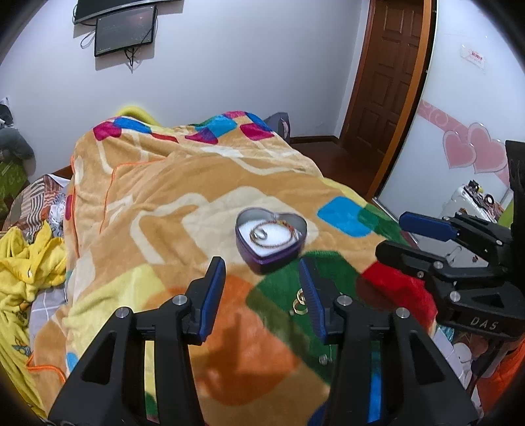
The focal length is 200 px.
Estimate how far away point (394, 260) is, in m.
0.111
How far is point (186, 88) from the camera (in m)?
1.150
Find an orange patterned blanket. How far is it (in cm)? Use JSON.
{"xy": [184, 183], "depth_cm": 34.0}
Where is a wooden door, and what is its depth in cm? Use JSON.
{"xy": [390, 79], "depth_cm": 127.5}
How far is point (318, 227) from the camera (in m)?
0.321
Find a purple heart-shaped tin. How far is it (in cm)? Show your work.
Location: (284, 256)
Edges: (235, 236), (302, 247)
Apparent size = √((302 − 235)² + (247 − 236)²) = 68 px
True size ≈ 8.9 cm
Depth = focal length × true size / apparent size = 200 × 8.9 / 68 = 26.2 cm
